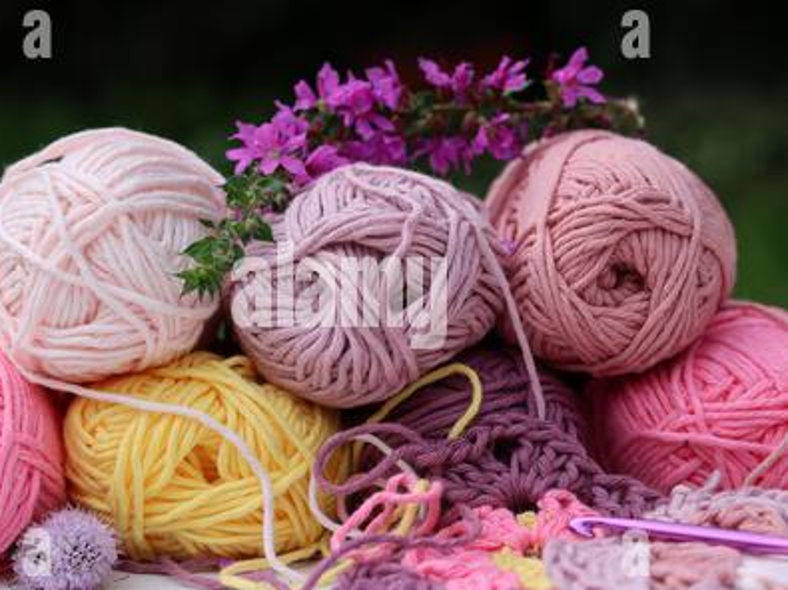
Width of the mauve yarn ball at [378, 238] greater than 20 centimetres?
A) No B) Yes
A

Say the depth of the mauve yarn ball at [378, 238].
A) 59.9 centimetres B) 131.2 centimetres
A

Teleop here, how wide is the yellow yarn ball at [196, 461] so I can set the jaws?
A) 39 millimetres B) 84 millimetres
B

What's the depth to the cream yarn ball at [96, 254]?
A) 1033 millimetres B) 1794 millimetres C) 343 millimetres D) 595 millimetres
D

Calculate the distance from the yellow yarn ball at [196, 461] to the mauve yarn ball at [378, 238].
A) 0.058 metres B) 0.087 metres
B

